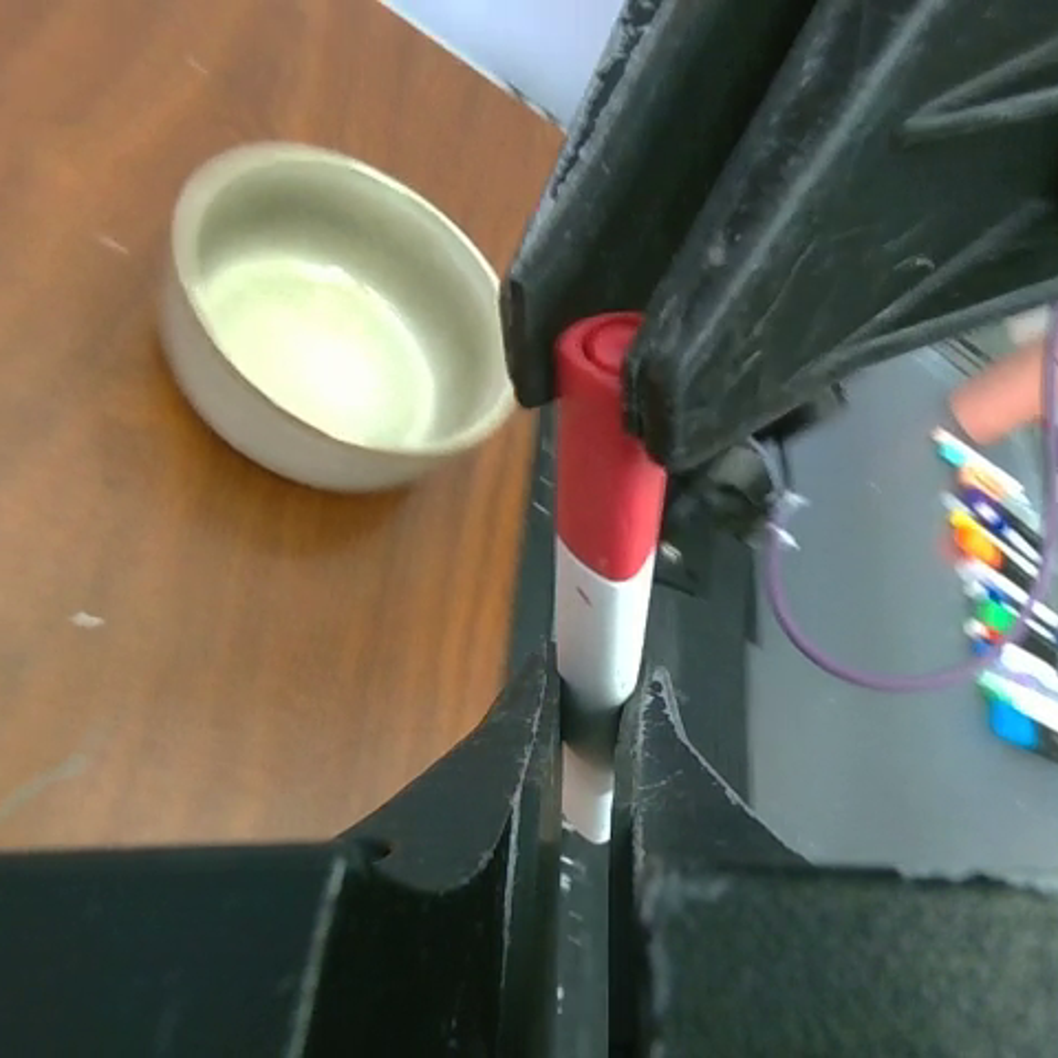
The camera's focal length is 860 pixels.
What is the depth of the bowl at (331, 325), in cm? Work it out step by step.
Real size ≈ 14.4 cm
Edge pixels: (337, 155), (337, 490)
Size in the image = 490 − 155 = 335 px
Distance from the camera = focal length × real size / size in the image = 860 × 14.4 / 335 = 37.0 cm
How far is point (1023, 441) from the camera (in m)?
0.893
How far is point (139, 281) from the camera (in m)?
0.353
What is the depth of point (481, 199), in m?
0.518
